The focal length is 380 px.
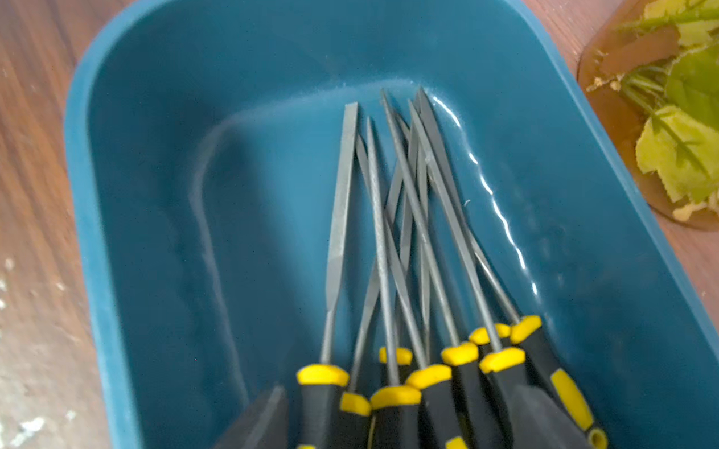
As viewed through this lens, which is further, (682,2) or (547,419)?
(682,2)

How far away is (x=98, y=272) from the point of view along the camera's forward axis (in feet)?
0.327

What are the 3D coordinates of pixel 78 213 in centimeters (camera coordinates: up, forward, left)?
(0.3, 10.4, 7.4)

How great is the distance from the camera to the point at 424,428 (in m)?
0.139

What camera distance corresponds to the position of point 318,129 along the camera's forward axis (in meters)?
0.191

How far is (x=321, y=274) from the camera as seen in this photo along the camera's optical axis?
0.174 meters

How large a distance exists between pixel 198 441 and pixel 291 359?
0.046 m

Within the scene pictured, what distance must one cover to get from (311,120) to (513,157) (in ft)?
0.325

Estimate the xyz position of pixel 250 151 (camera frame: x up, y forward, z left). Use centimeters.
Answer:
(3.3, 18.1, 5.1)

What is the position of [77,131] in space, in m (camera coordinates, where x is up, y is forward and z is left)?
(0.025, 0.109, 0.079)

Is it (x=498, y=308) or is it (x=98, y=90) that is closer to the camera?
(x=98, y=90)

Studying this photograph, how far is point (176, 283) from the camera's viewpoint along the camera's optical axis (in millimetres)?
138

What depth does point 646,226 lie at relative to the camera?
0.128 metres

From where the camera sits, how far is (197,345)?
0.140 metres

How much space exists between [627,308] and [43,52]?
0.902ft

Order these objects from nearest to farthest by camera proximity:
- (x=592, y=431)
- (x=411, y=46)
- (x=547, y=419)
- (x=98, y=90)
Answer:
(x=547, y=419), (x=98, y=90), (x=592, y=431), (x=411, y=46)

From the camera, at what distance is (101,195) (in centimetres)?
10.8

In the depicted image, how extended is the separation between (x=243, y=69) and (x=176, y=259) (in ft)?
0.248

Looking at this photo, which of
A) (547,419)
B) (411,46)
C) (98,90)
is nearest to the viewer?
(547,419)

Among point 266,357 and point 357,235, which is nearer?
point 266,357

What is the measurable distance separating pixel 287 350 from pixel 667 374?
14.1 cm

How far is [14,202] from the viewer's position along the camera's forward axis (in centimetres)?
16.2

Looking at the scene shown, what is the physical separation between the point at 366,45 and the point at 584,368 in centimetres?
16.5
